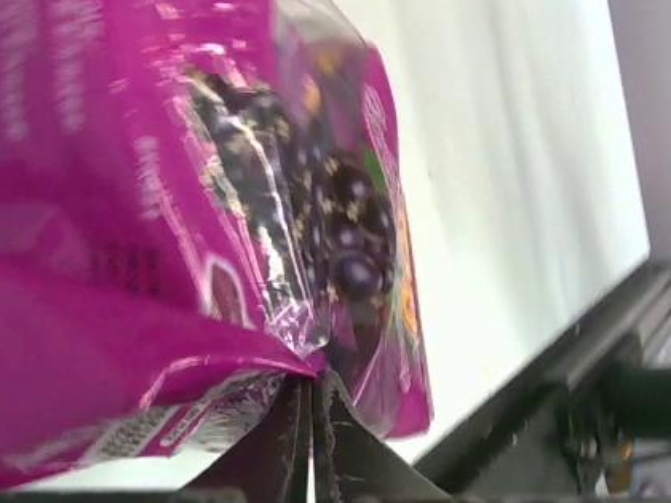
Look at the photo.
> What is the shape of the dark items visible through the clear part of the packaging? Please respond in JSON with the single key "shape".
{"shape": "round"}
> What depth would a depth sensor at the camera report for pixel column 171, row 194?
11.4 centimetres
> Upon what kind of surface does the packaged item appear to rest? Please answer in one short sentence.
It appears to rest on a plain white surface.
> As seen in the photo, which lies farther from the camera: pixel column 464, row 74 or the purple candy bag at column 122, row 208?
pixel column 464, row 74
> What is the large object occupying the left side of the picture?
A shiny plastic bag
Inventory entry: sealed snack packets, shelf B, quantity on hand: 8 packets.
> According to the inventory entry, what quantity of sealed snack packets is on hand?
8 packets
